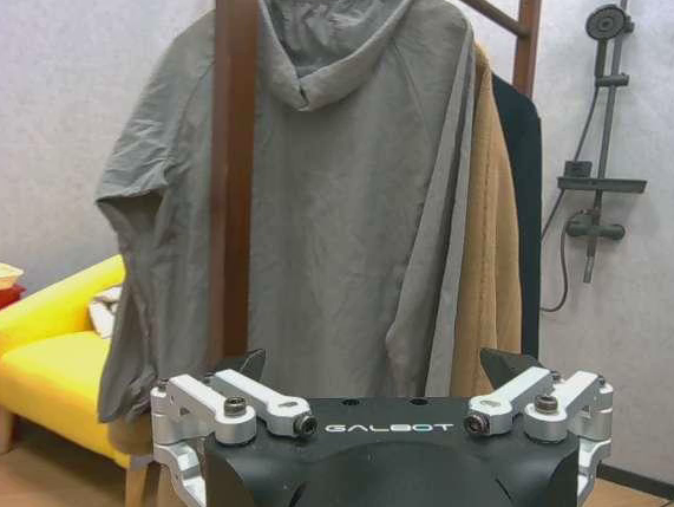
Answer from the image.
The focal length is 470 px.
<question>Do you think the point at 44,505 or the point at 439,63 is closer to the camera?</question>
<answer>point at 439,63</answer>
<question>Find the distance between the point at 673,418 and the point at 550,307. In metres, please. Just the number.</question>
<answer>0.56</answer>
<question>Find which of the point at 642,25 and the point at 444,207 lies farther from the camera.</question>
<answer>point at 642,25</answer>
